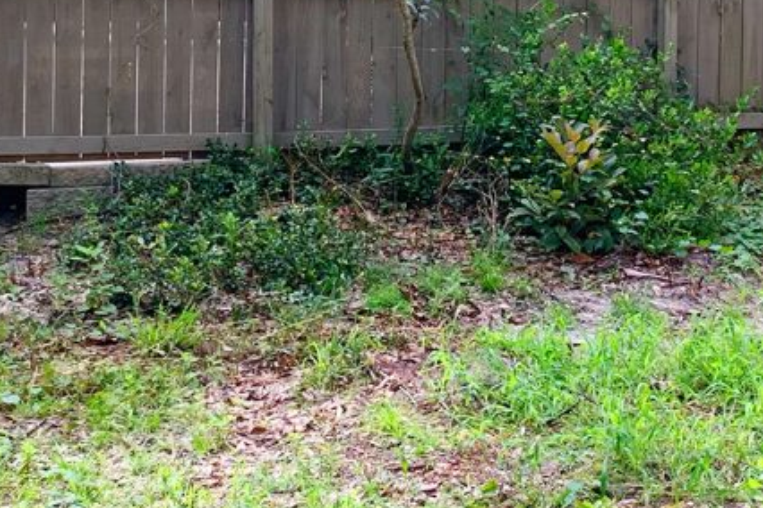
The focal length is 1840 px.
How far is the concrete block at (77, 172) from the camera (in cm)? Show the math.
Endpoints: (47, 165), (115, 164)
Real size ~ 31.8 cm
Size in pixels = sqrt((115 - 47)**2 + (165 - 164)**2) = 68 px
Distance from the camera = focal length * real size / size in pixels = 1840 * 31.8 / 68 = 860.5 cm
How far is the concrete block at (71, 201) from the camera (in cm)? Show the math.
Endpoints: (27, 198), (105, 195)
Real size ~ 36.5 cm
Size in pixels = sqrt((105 - 27)**2 + (198 - 195)**2) = 78 px
Distance from the camera = focal length * real size / size in pixels = 1840 * 36.5 / 78 = 861.0 cm
